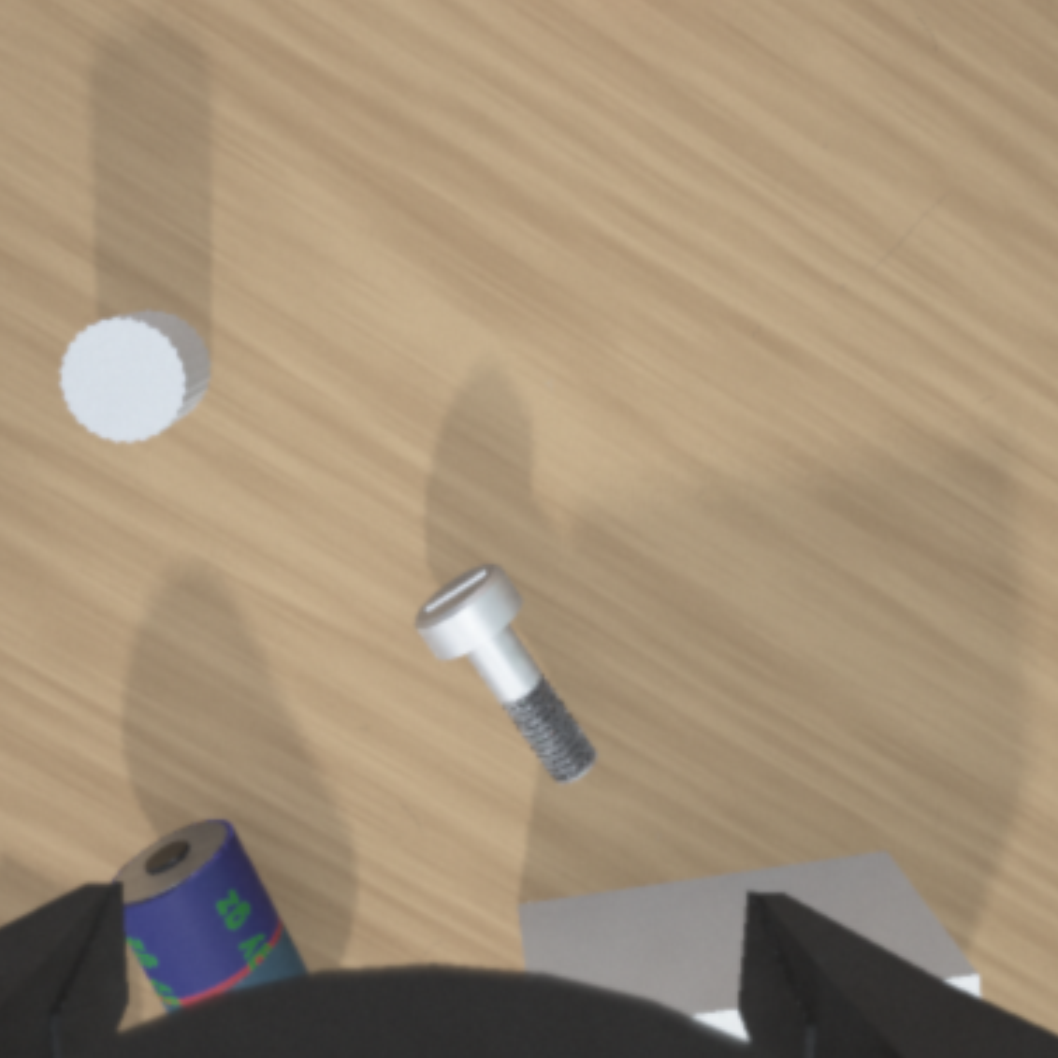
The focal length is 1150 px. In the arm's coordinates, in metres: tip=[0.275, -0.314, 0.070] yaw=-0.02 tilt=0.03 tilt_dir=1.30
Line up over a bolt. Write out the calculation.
Bolt: pixel (506, 666)
Where the gripper would land: (434, 640)
Error right in the picture ≈ 0.013 m
Error up in the picture ≈ 0.000 m
Picture right, in the arm's axes = (cos(yaw), sin(yaw)) = (cos(-0.02), sin(-0.02)) = (1.000, -0.020)
Picture up, in the arm's axes = (-sin(yaw), cos(yaw)) = (0.020, 1.000)
Move = error right × picture right + error up × picture up = 0.013 × (1.000, -0.020) + 0.000 × (0.020, 1.000) = (0.013, 0.000) m
Goal = tip + move = (0.275, -0.314) + (0.013, 0.000) = (0.288, -0.314) m
Length of the move = √(0.013² + 0.000²) = 0.013 m
Lined up already (within 0.02 m)? 0.013 < 0.02, so yes
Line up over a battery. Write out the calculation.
Battery: pixel (203, 916)
Where the gripper would land: (434, 640)
Error right in the picture ≈ -0.041 m
Error up in the picture ≈ -0.043 m
Picture right, in the arm's axes = (cos(yaw), sin(yaw)) = (cos(-0.02), sin(-0.02)) = (1.000, -0.020)
Picture up, in the arm's axes = (-sin(yaw), cos(yaw)) = (0.020, 1.000)
Move = error right × picture right + error up × picture up = -0.041 × (1.000, -0.020) + (-0.043) × (0.020, 1.000) = (-0.042, -0.042) m
Goal = tip + move = (0.275, -0.314) + (-0.042, -0.042) = (0.233, -0.356) m
Length of the move = √((-0.042)² + (-0.042)²) = 0.059 m
Lined up already (within 0.02 m)? 0.059 ≥ 0.02, so no
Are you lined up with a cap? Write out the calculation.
Cap: pixel (136, 374)
Where the gripper would land: (434, 640)
Error right in the picture ≈ -0.049 m
Error up in the picture ≈ 0.053 m
Picture right, in the arm's axes = (cos(yaw), sin(yaw)) = (cos(-0.02), sin(-0.02)) = (1.000, -0.020)
Picture up, in the arm's axes = (-sin(yaw), cos(yaw)) = (0.020, 1.000)
Move = error right × picture right + error up × picture up = -0.049 × (1.000, -0.020) + 0.053 × (0.020, 1.000) = (-0.048, 0.054) m
Goal = tip + move = (0.275, -0.314) + (-0.048, 0.054) = (0.227, -0.260) m
Length of the move = √((-0.048)² + 0.054²) = 0.072 m
Lined up (within 0.02 m)? 0.072 ≥ 0.02, so no
